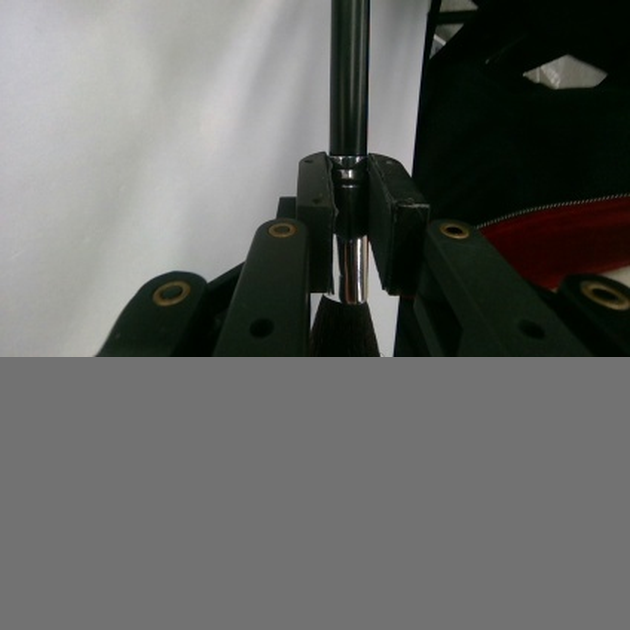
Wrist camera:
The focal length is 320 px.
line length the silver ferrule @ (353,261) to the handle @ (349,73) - 0.05 m
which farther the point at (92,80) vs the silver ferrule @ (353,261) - the point at (92,80)
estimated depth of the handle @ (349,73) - 0.08 m
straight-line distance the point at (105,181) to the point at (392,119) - 0.19 m
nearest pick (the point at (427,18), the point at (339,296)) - the point at (339,296)
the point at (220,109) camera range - 0.18 m
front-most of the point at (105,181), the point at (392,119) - the point at (105,181)
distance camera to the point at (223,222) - 0.17 m
